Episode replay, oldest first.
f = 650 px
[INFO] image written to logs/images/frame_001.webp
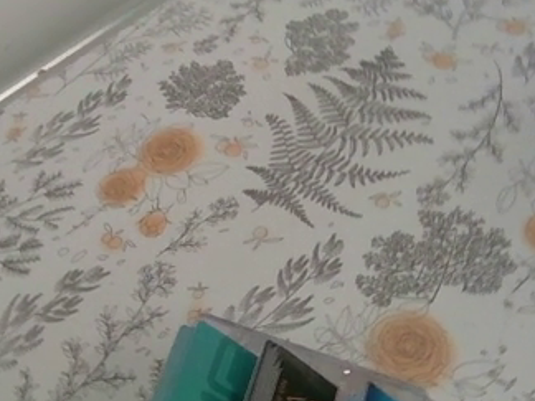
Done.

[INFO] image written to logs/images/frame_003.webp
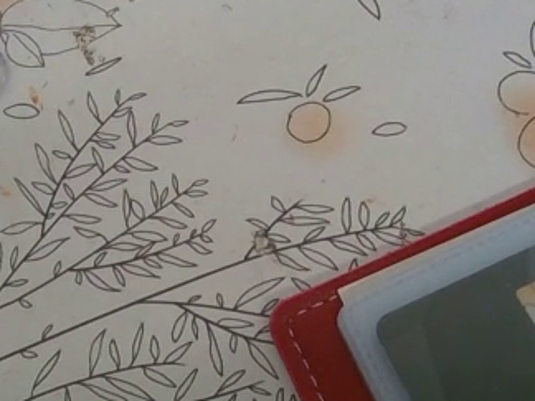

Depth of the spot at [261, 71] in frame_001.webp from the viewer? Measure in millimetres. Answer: 467 mm
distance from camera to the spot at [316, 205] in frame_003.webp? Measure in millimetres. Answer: 121 mm
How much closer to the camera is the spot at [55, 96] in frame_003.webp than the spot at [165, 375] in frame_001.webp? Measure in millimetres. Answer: 136 mm
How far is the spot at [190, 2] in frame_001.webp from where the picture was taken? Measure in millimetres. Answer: 520 mm
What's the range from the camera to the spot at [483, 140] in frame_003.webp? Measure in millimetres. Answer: 124 mm
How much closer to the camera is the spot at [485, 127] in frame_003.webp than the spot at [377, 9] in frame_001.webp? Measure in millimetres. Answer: 373 mm
